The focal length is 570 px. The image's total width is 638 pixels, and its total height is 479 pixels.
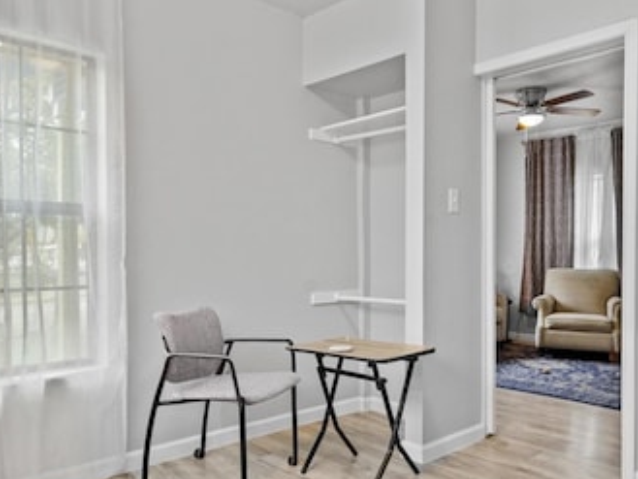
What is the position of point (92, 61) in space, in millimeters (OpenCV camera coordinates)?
(-1074, -854, 2883)

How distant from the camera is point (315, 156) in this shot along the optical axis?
3784 mm

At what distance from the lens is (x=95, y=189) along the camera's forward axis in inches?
112

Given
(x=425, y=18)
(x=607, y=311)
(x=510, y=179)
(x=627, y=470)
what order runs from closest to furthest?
(x=627, y=470), (x=425, y=18), (x=607, y=311), (x=510, y=179)

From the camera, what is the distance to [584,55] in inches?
111

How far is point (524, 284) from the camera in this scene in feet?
21.9

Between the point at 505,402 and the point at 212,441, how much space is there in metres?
2.13

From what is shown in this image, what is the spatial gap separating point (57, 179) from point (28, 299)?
553 millimetres

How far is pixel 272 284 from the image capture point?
3.54 meters

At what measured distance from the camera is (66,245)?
2727 millimetres

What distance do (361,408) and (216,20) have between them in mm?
2649

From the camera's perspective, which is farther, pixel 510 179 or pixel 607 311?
pixel 510 179

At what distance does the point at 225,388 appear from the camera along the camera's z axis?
259cm

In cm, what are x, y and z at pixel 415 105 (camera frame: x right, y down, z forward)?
(53, -71, 301)

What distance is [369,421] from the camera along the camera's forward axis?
3657 millimetres

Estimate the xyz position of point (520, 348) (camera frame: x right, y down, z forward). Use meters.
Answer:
(2.36, 1.26, 6.32)

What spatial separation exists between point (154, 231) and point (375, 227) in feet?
5.12

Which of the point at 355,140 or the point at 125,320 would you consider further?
the point at 355,140

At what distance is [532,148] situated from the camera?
6814mm

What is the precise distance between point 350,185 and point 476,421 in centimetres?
177

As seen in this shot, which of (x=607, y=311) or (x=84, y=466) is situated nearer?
(x=84, y=466)

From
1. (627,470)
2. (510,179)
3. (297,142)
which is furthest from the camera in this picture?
(510,179)

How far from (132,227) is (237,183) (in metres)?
0.67
